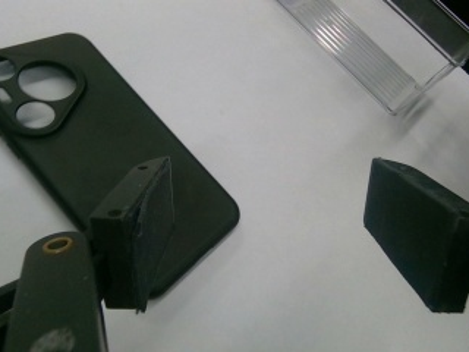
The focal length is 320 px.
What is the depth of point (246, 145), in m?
0.232
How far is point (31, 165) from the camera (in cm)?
15.9
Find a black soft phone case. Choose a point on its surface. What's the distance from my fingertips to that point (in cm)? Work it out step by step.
Where the fingertips would meet: at (265, 181), depth ≈ 11.2 cm
Black soft phone case: at (106, 134), depth ≈ 18.0 cm
Ahead = object depth − fingertip depth = 18.0 − 11.2 = 6.8 cm
Right of the fingertips ≈ -8.4 cm
Down from the fingertips ≈ -2.6 cm
Distance = √(ahead² + right² + down²) = √(6.8² + (-8.4)² + (-2.6)²) = 11.1 cm
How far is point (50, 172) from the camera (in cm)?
15.9
